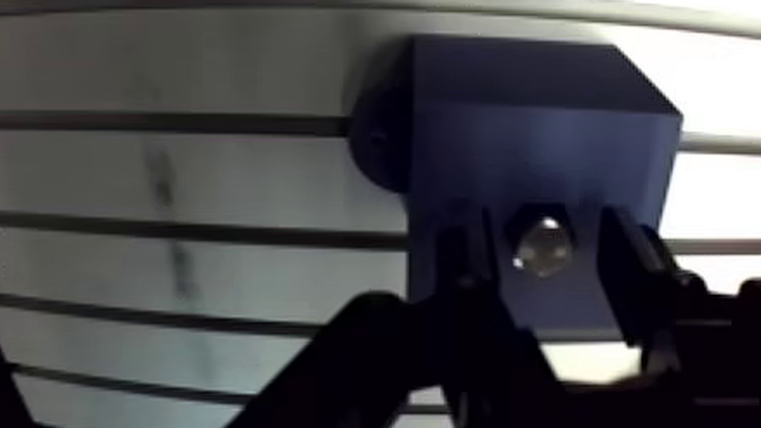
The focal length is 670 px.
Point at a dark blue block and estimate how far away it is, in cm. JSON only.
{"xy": [545, 123], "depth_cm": 17.4}
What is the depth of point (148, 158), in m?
0.25
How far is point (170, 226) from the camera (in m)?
0.27
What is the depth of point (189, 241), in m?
0.27
